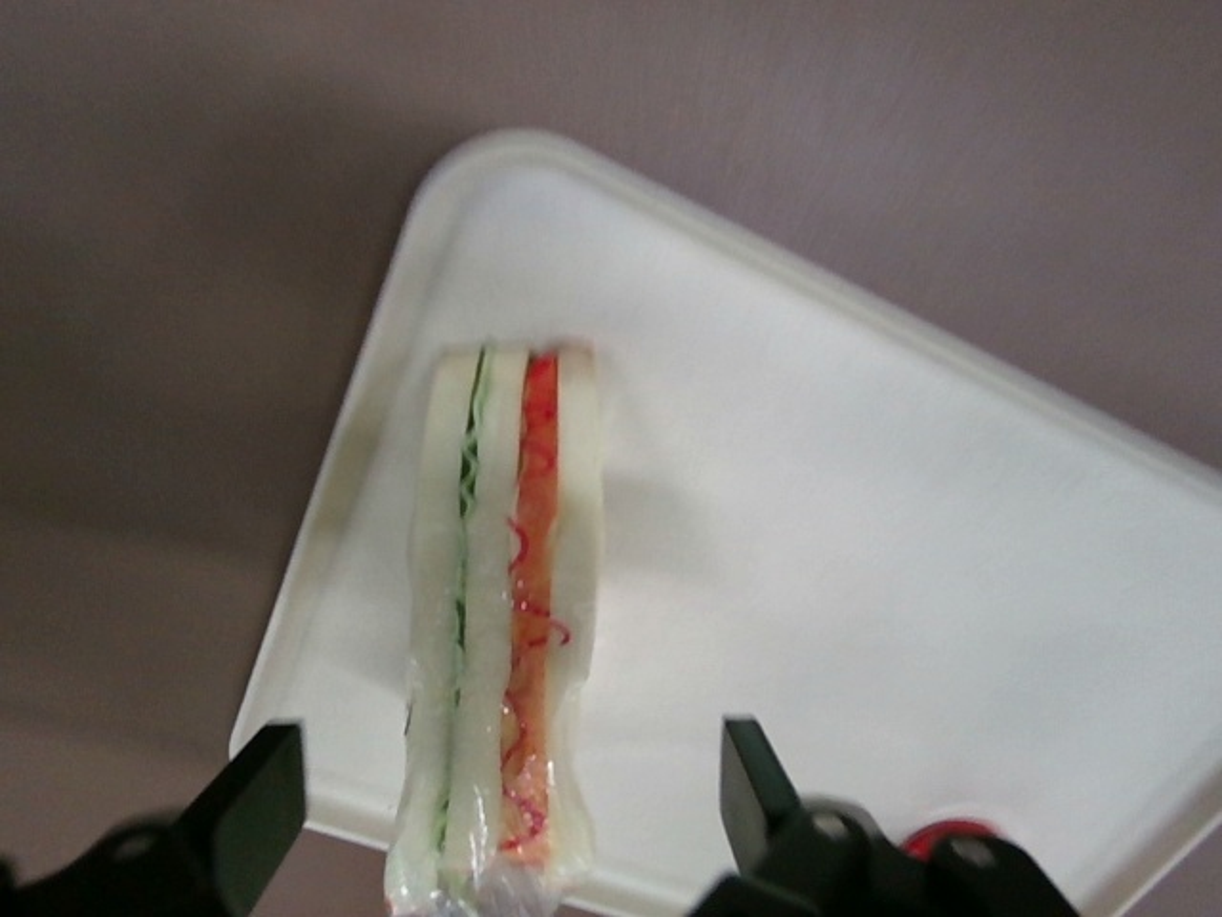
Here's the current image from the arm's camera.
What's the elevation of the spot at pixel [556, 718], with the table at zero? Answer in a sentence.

The spot at pixel [556, 718] is 8 centimeters above the table.

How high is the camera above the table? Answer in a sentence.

The camera is 23 centimeters above the table.

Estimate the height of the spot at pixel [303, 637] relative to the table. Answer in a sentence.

Measured up from the table, the spot at pixel [303, 637] is at 0 centimeters.

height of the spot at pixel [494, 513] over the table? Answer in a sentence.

Relative to the table, the height of the spot at pixel [494, 513] is 5 centimeters.

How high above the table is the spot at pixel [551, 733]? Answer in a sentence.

Measured up from the table, the spot at pixel [551, 733] is at 8 centimeters.

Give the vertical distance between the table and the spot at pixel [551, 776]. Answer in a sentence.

The spot at pixel [551, 776] is 9 centimeters above the table.

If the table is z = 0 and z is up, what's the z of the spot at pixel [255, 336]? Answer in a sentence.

The spot at pixel [255, 336] is 0 centimeters above the table.

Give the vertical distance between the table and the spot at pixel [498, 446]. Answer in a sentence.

Measured up from the table, the spot at pixel [498, 446] is at 4 centimeters.

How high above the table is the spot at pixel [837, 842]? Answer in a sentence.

The spot at pixel [837, 842] is 15 centimeters above the table.

